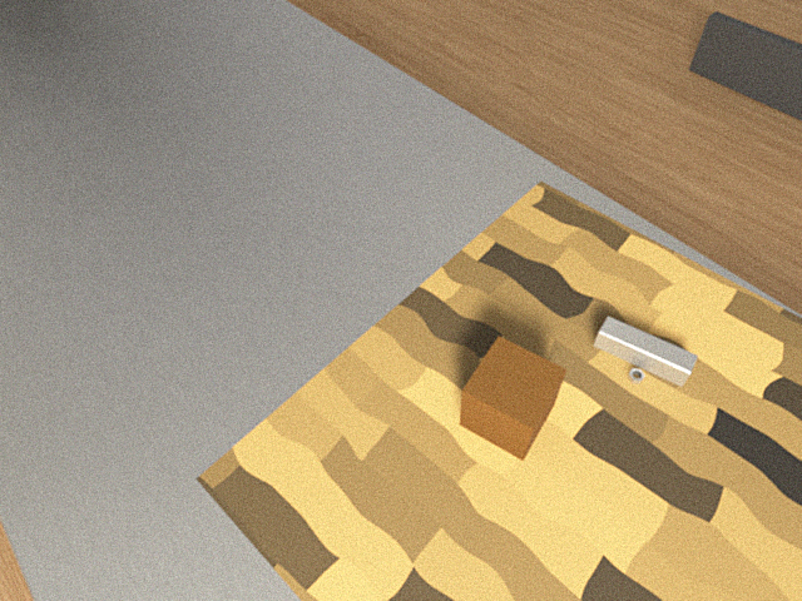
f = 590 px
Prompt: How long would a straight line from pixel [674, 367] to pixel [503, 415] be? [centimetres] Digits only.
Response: 13.9

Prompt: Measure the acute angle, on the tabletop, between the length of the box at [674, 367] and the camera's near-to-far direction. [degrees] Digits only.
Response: 54

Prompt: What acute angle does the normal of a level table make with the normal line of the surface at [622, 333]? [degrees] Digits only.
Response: 2

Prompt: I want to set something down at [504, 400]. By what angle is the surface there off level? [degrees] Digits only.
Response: 0

